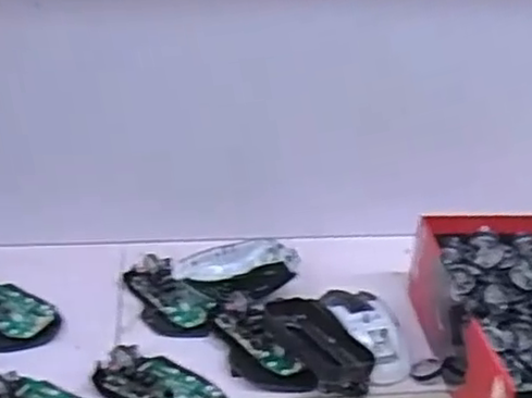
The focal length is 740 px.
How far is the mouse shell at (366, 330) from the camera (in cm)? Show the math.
Edges: (339, 289), (398, 383)
Physical size ≈ 9.6 cm
Apparent size = √((398 − 339)² + (383 − 289)²) = 111 px
Depth = focal length × physical size ÷ apparent size = 740 × 9.6 ÷ 111 = 64.0 cm
